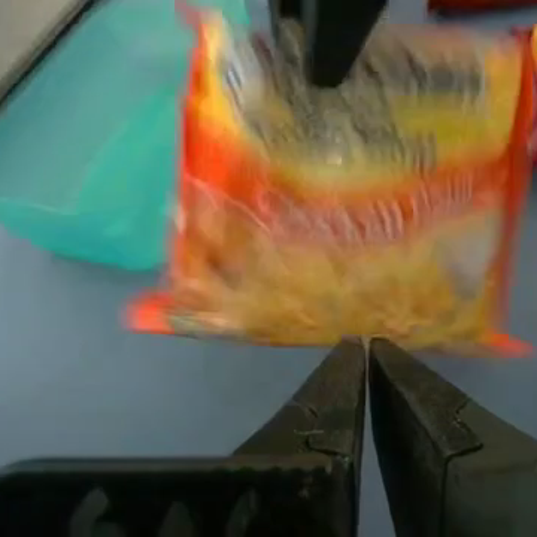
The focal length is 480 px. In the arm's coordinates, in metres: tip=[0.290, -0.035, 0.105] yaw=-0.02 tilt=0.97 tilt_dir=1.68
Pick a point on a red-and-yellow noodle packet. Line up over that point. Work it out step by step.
Red-and-yellow noodle packet: pixel (352, 187)
Going straight down, the gripper lands at: (398, 468)
Gap right in the image ≈ -0.001 m
Gap up in the image ≈ 0.057 m
Image right, in the arm's axes = (cos(yaw), sin(yaw)) = (cos(-0.02), sin(-0.02)) = (1.000, -0.020)
Image up, in the arm's axes = (-sin(yaw), cos(yaw)) = (0.020, 1.000)
Move = gap right * image right + gap up * image up = -0.001 * (1.000, -0.020) + 0.057 * (0.020, 1.000) = (0.000, 0.057) m
Target = tip + move = (0.290, -0.035) + (0.000, 0.057) = (0.290, 0.022) m
Distance to move = sqrt(0.000^2 + 0.057^2) = 0.057 m
Lined up before the move (within 0.02 m)? 0.057 >= 0.02, so no
